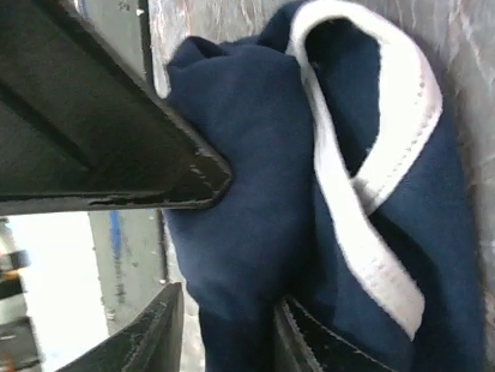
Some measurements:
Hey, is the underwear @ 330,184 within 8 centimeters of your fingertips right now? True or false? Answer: true
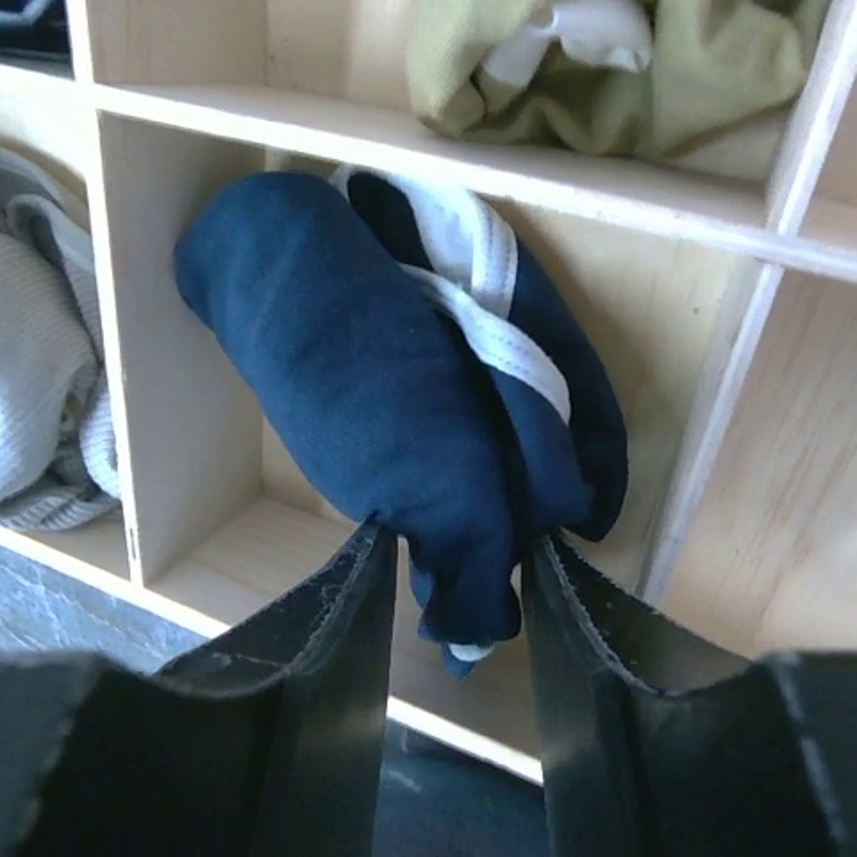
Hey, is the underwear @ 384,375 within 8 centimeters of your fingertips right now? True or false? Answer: true
